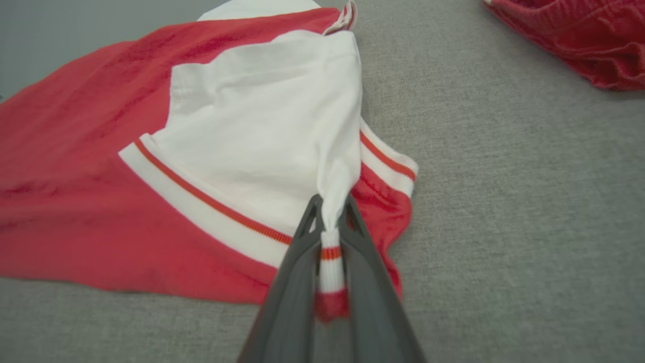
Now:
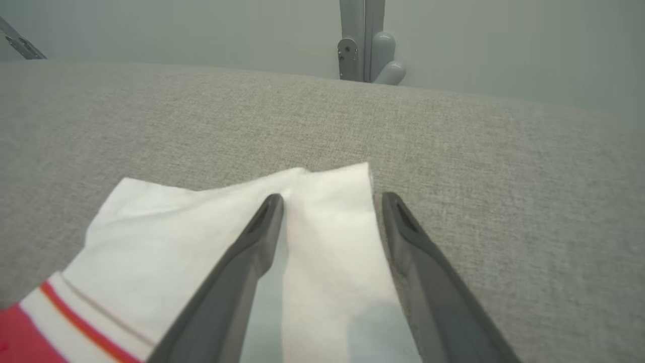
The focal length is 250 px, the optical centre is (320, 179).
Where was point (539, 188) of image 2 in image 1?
out of view
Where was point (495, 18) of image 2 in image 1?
out of view
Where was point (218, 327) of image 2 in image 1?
on the gripper
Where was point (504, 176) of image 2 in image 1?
out of view
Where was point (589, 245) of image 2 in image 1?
out of view
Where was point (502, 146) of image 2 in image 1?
out of view
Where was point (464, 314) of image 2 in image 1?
on the gripper
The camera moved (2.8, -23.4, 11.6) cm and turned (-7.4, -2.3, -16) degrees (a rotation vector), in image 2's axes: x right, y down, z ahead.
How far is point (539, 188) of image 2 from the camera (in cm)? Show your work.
Match in image 1: out of view, so can't triangulate
Depth by eye ~ 13.5 cm
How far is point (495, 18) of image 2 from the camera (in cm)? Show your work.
Match in image 1: out of view, so can't triangulate
Depth by eye ~ 34.3 cm
